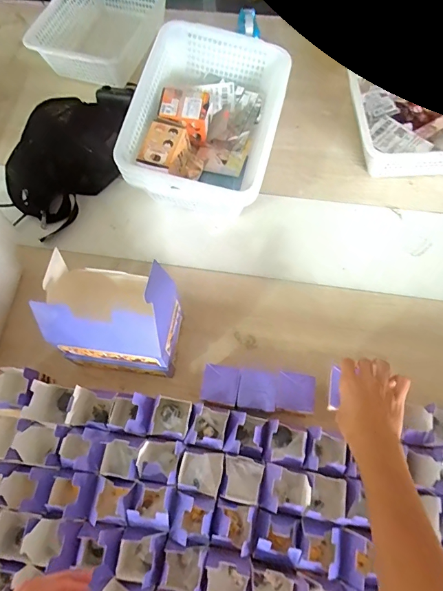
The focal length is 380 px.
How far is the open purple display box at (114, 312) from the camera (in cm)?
61.0
